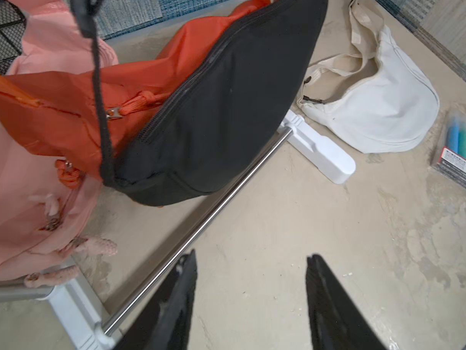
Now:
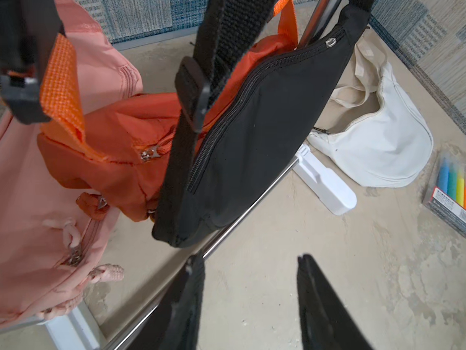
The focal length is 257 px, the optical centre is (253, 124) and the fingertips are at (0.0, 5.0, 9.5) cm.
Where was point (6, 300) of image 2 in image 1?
out of view
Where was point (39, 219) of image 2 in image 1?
[27, 197]
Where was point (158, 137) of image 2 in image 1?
[122, 100]
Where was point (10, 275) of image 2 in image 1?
out of view
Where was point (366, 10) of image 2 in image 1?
out of view
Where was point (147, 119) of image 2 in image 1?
[110, 83]
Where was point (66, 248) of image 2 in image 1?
[45, 216]
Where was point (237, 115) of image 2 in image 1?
[204, 76]
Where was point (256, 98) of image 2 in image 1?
[228, 62]
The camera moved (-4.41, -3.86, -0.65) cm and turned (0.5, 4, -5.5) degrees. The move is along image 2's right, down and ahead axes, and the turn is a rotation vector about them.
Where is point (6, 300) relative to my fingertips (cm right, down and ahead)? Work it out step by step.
In image 1: out of view, so can't triangulate
Depth by eye ≈ 16.8 cm
Right of the camera ≈ -16.2 cm
Down from the camera ≈ 10.9 cm
Offset = (right, down, depth) - fingertips = (-16.2, 10.9, 16.8) - (0.0, 5.0, 9.5) = (-16.2, 5.9, 7.3) cm
Between the fingers? no
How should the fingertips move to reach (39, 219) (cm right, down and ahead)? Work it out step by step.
In image 1: (27, 197)
Lens distortion: small
Corrected for the turn = (27, 197) rotated by (-0.5, -4, 5.5) degrees = (-14, 180)
Disparity in x = -14 - 39 = -53 px
Pixels from centre = -14 - 253 = -267 px
Depth = (focal length · move right - pixels from centre · move ahead) / disparity = (257 · (-4.41) - (-267) · (-0.65)) / (-53) = (-1133.37 - 173.55) / (-53) = -1306.92 / (-53) = 24.7 cm
Right of the camera ≈ -20.5 cm
Down from the camera ≈ 8.6 cm
Offset = (right, down, depth) - fingertips = (-20.5, 8.6, 24.7) - (0.0, 5.0, 9.5) = (-20.5, 3.6, 15.2) cm
Between the fingers? no
